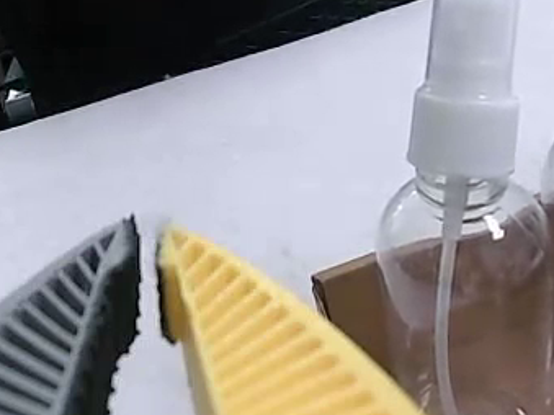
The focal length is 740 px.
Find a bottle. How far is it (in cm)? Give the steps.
Pixel: (469, 294)
Edges: (378, 235), (548, 235)
Apparent span = 548 - 378 = 170 px
Real span ~ 4.1 cm
Depth = focal length * real span / apparent span = 740 * 4.1 / 170 = 17.8 cm
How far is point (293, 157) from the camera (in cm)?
37.9
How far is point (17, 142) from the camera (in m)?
0.46
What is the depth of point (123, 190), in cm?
39.2
